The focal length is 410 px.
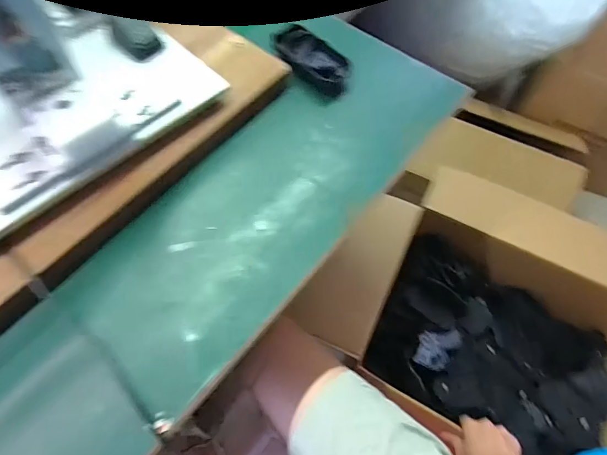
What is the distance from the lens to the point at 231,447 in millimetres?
1001

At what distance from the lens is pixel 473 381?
799 millimetres

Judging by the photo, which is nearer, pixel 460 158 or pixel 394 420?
pixel 394 420

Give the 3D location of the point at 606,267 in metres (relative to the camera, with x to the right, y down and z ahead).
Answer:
(0.593, 0.079, 0.796)

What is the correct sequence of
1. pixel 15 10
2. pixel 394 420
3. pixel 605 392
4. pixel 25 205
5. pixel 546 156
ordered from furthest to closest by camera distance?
1. pixel 546 156
2. pixel 605 392
3. pixel 394 420
4. pixel 25 205
5. pixel 15 10

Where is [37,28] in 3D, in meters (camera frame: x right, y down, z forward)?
(-0.227, -0.170, 0.347)

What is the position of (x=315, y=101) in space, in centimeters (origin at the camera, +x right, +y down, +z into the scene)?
(1.6, -15.8, 50.9)

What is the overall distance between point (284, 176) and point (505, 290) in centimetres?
65.9

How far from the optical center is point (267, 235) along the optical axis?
0.44 meters

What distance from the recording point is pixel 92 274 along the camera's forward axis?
0.40 m

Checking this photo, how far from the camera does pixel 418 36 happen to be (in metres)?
1.22

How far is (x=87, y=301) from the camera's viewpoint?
38.4 cm

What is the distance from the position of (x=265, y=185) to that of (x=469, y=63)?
96.0 cm

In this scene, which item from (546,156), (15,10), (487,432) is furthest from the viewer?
(546,156)

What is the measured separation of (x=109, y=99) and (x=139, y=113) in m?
0.03

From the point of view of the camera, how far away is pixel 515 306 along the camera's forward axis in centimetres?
88.2

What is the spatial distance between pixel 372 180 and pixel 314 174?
0.07 meters

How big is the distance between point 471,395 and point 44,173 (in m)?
0.78

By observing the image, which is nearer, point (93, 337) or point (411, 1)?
point (93, 337)

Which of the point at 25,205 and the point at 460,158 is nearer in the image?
the point at 25,205

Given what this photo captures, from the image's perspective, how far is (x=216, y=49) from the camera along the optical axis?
511 mm

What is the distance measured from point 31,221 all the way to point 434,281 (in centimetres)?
71.1

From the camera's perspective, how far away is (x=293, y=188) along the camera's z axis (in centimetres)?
46.0
